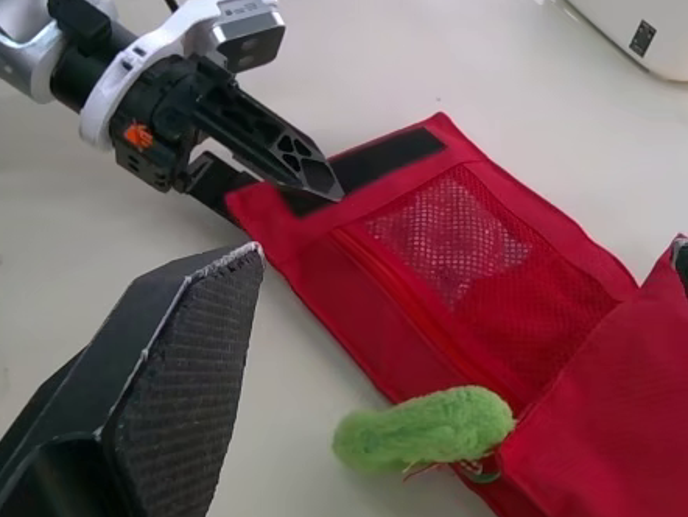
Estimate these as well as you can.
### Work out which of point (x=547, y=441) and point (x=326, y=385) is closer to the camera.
point (x=547, y=441)

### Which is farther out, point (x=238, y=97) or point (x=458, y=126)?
point (x=458, y=126)

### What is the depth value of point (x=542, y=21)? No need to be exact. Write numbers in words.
sixty centimetres

